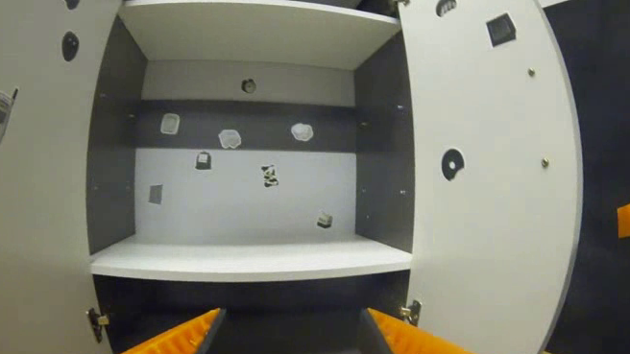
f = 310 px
From the look of it, the cabinet at (256, 117) is 66.8cm from the camera.
From the look of it, the surface at (471, 271) is 31.6cm from the camera.
From the look of it, the surface at (405, 68) is 49.4cm from the camera.
From the look of it, the surface at (121, 129) is 48.9cm from the camera.
From the look of it, the surface at (98, 208) is 39.2cm from the camera.
